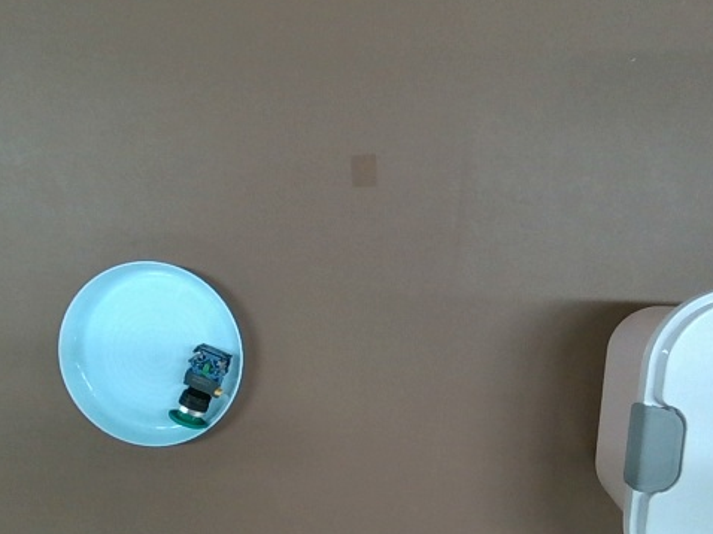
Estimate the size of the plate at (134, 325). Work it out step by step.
Real span ≈ 18.6 cm
Edge pixels: (84, 287), (217, 420)
Span in the image = sqrt((217 - 84)^2 + (420 - 287)^2) = 188 px
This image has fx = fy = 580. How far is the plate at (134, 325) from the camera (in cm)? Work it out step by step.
Distance from the camera = focal length * real span / span in the image = 580 * 18.6 / 188 = 57.4 cm
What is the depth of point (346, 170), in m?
0.56
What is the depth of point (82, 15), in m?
0.55
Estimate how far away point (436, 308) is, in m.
0.57
